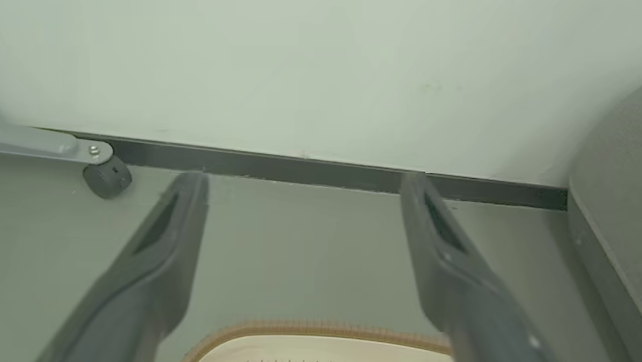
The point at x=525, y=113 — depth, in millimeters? From the lens, the point at x=525, y=113 is about 699 mm away.
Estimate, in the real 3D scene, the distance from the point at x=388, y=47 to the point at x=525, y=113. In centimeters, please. The point at x=388, y=47 and the point at x=525, y=113 sit about 23.6 cm from each other.
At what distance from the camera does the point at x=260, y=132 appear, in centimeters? The distance between the lens and the point at x=260, y=132 is 70.2 cm.
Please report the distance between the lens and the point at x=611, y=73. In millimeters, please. Looking through the camera, the point at x=611, y=73 is about 657 mm away.
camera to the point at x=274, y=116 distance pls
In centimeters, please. The point at x=274, y=116 has a depth from the camera of 68.4 cm.
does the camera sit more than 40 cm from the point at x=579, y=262 yes
